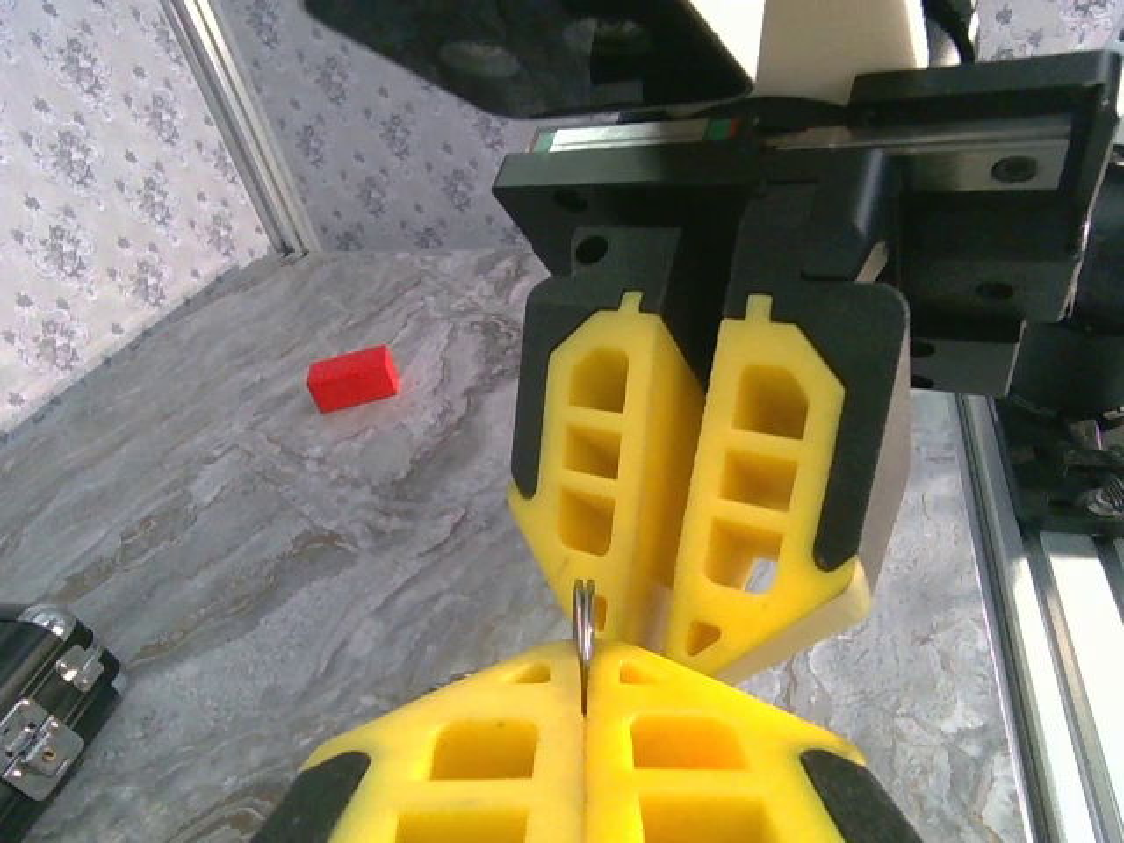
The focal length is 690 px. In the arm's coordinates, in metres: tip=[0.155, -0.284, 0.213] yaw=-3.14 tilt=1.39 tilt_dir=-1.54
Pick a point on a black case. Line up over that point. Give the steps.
Black case: pixel (60, 680)
Where the gripper would land: below the image
Gap right in the image: about -0.256 m
Gap up in the image: about 0.120 m
Image right, in the arm's axes = (cos(yaw), sin(yaw)) = (cos(-3.14), sin(-3.14)) = (-1.000, -0.002)
Image up, in the arm's axes = (-sin(yaw), cos(yaw)) = (0.002, -1.000)
Move = gap right * image right + gap up * image up = -0.256 * (-1.000, -0.002) + 0.120 * (0.002, -1.000) = (0.256, -0.119) m
Goal = tip + move = (0.155, -0.284) + (0.256, -0.119) = (0.411, -0.403) m
Distance to move = sqrt(0.256^2 + (-0.119)^2) = 0.282 m
Lined up to begin with (within 0.02 m)? 0.282 >= 0.02, so no
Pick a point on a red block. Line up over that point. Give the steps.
Red block: pixel (353, 378)
Where the gripper would land: below the image
Gap right in the image: about -0.195 m
Gap up in the image: about 0.374 m
Image right, in the arm's axes = (cos(yaw), sin(yaw)) = (cos(-3.14), sin(-3.14)) = (-1.000, -0.002)
Image up, in the arm's axes = (-sin(yaw), cos(yaw)) = (0.002, -1.000)
Move = gap right * image right + gap up * image up = -0.195 * (-1.000, -0.002) + 0.374 * (0.002, -1.000) = (0.196, -0.374) m
Goal = tip + move = (0.155, -0.284) + (0.196, -0.374) = (0.351, -0.658) m
Distance to move = sqrt(0.196^2 + (-0.374)^2) = 0.422 m
Lined up to begin with (within 0.02 m)? 0.422 >= 0.02, so no
